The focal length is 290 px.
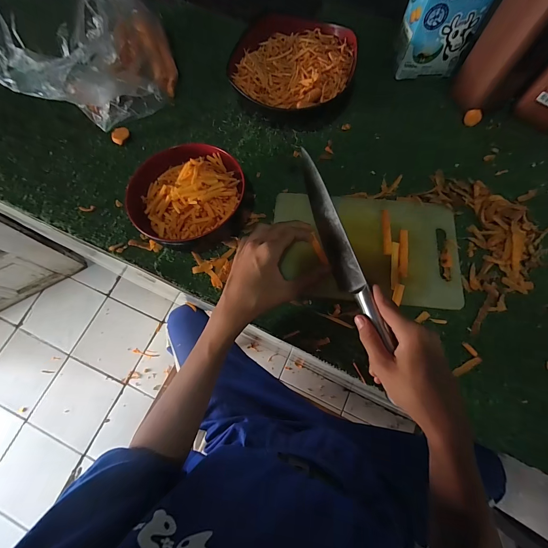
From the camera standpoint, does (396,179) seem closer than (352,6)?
Yes

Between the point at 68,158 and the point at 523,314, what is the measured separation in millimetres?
672

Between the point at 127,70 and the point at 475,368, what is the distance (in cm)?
63.9

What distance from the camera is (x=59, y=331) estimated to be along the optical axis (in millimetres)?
1406

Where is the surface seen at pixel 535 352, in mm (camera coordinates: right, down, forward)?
(322, 96, 351)

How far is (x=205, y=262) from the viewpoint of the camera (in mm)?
375

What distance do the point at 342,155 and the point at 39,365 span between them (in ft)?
5.410

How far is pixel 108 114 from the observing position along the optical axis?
44.5cm

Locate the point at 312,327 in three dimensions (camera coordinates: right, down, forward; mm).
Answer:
(48, 66, 354)

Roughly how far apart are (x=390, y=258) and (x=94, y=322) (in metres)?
1.484

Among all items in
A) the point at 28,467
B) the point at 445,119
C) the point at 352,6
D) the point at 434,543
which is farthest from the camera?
the point at 28,467

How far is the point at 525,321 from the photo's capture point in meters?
0.361

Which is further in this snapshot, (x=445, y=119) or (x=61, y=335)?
(x=61, y=335)

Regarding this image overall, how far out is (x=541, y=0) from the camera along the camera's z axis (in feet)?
1.070

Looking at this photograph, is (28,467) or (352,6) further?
(28,467)

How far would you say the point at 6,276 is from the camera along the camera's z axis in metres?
1.258

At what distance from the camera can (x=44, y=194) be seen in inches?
16.19

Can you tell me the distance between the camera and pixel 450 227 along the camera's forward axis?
0.388 metres

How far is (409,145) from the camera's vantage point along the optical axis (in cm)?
44.3

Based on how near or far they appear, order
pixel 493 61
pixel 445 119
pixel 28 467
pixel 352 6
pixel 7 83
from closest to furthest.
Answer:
pixel 7 83, pixel 493 61, pixel 445 119, pixel 352 6, pixel 28 467

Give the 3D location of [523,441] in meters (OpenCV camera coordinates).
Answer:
(0.281, 0.189, 0.323)

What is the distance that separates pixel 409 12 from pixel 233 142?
1.060 feet

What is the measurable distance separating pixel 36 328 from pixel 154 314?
1.947 feet
